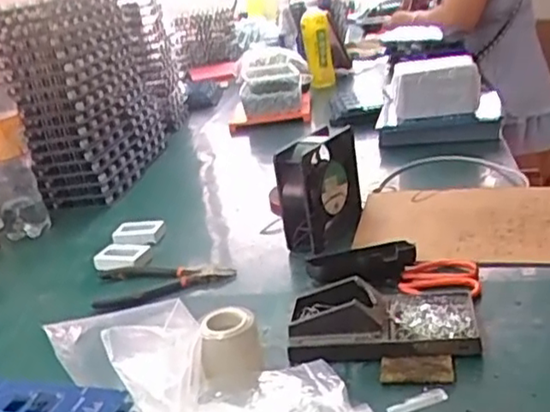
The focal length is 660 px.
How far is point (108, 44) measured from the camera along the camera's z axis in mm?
1137

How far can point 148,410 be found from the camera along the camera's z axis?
1.303 ft

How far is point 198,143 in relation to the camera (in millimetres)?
1670

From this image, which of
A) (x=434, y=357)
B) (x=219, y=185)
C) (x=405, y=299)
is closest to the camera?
(x=434, y=357)

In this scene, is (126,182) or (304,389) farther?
(126,182)

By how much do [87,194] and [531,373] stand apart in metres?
0.73

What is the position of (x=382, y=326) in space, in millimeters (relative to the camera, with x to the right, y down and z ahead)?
(91, 101, 551)

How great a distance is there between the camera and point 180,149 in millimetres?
1396

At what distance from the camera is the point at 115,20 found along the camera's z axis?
3.923 ft

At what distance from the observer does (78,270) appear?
0.80 m

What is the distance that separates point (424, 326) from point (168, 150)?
849mm

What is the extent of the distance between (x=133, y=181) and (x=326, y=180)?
1.567 feet

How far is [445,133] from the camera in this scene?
102.6 cm

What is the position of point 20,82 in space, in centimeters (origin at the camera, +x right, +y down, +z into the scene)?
(-37.9, -18.4, 97.7)

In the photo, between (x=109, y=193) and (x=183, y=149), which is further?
(x=183, y=149)

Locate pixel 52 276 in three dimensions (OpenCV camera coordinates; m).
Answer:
(-0.273, 0.087, 0.805)

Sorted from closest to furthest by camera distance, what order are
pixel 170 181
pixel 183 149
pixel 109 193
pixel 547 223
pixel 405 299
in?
pixel 405 299
pixel 547 223
pixel 109 193
pixel 170 181
pixel 183 149

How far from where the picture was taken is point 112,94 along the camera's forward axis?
110.6cm

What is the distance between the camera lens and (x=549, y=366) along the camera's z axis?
50.4 cm

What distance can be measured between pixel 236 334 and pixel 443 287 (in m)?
0.22

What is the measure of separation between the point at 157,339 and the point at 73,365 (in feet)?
0.25

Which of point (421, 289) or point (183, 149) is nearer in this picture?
point (421, 289)

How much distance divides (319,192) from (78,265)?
317 millimetres
